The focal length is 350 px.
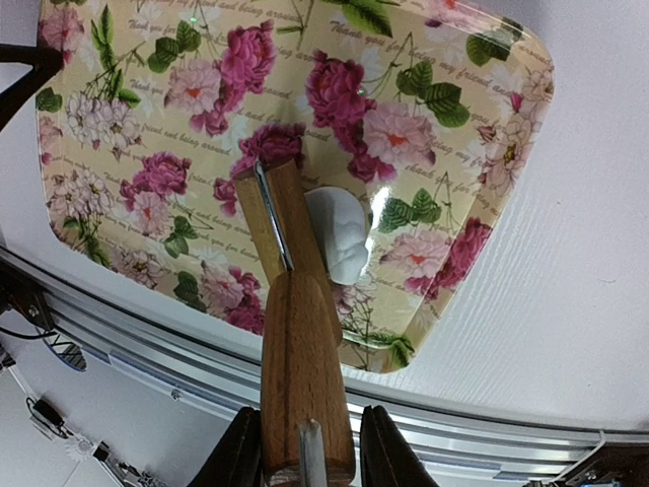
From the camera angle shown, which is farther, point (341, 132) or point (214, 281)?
point (214, 281)

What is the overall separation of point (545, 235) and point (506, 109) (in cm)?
7.2

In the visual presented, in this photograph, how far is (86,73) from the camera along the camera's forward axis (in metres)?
0.174

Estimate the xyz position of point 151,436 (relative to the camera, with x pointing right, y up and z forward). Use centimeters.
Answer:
(-23.3, -27.1, 40.3)

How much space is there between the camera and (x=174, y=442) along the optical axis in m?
0.387

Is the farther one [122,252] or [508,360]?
[122,252]

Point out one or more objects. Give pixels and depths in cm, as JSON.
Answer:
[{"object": "floral tray", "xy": [152, 132], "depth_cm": 18.3}, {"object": "dough", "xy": [341, 236], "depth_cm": 17.5}, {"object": "wooden rolling pin", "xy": [294, 335], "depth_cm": 11.5}]

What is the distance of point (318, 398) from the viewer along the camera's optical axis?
0.094 m

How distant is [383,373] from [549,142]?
0.186 m

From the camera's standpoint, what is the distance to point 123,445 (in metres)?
0.481

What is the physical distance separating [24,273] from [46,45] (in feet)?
0.850

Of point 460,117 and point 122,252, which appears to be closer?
point 460,117

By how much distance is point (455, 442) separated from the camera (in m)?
0.249

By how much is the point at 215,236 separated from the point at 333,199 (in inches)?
3.16

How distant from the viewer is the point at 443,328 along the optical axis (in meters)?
0.207

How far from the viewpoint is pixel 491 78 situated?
13.3 cm

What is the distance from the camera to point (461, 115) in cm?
14.5

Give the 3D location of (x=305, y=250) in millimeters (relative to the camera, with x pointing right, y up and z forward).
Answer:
(-5, -3, 155)
